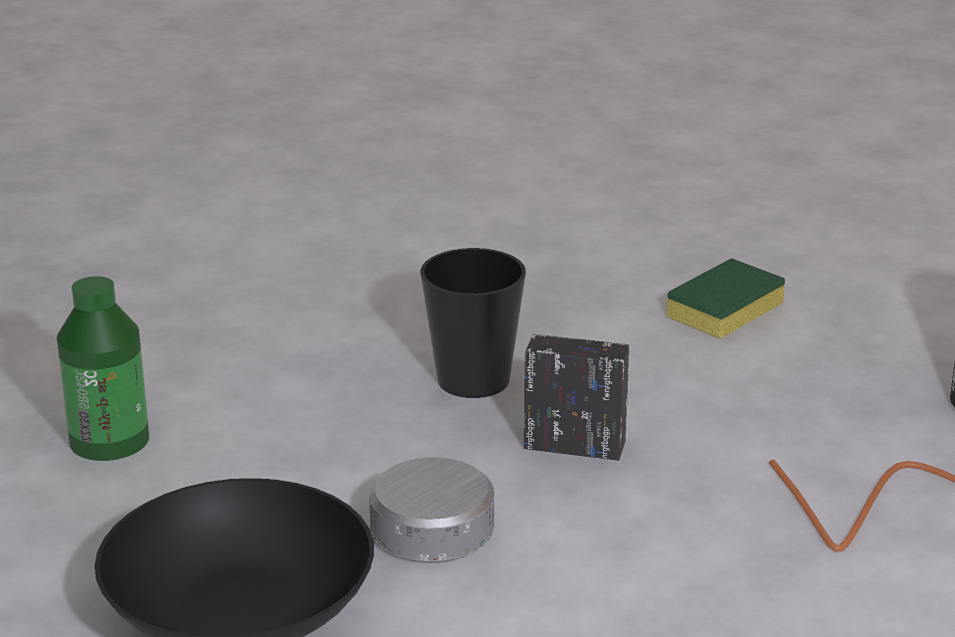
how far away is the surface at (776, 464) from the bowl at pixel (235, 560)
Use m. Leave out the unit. 0.39
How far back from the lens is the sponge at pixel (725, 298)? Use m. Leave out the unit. 1.57
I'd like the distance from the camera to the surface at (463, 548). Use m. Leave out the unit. 1.28
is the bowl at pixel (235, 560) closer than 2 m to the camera yes
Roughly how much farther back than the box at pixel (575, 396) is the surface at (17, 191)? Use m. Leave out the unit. 0.44
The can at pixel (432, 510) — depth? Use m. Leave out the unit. 1.28
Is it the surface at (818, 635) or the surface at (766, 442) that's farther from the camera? surface at (766, 442)
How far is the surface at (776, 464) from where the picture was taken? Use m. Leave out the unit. 1.38
